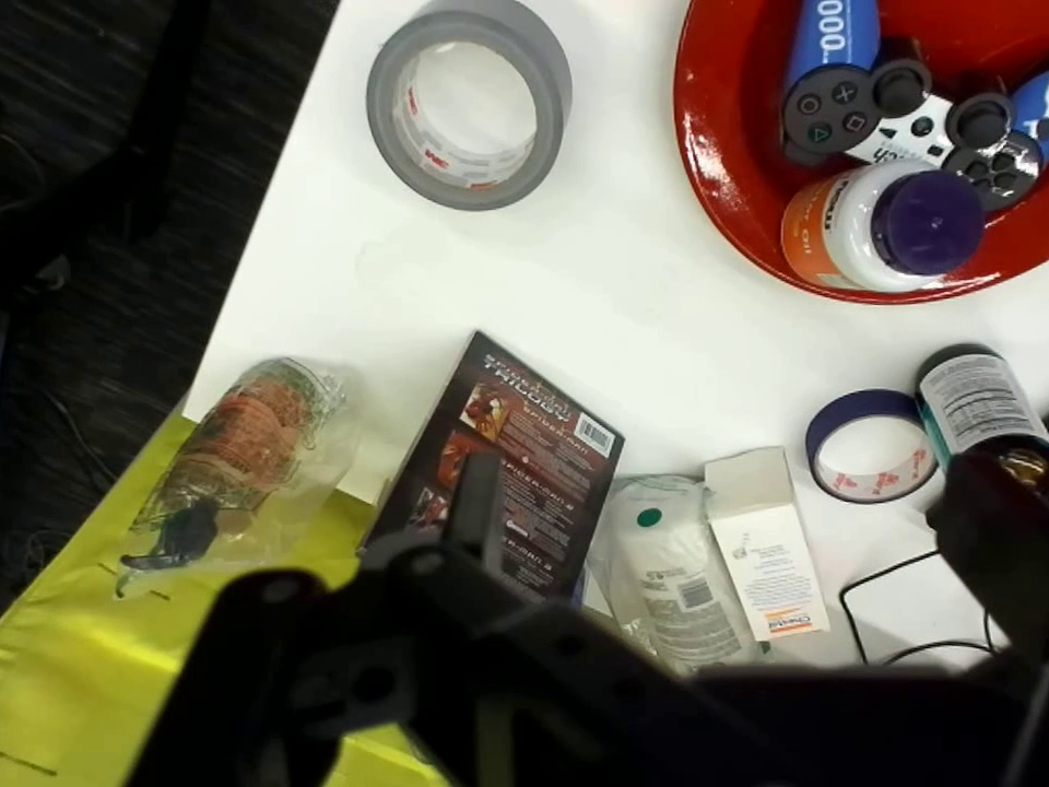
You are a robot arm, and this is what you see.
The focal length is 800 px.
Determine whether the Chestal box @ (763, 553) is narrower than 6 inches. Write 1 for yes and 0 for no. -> 1
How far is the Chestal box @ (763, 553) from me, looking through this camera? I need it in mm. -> 568 millimeters
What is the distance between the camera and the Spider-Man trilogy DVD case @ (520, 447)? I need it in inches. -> 21.1 inches
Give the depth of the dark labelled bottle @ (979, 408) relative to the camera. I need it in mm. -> 466 millimeters
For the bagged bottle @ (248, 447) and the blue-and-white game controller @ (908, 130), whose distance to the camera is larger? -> The bagged bottle
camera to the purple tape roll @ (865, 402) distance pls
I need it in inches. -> 21.7 inches
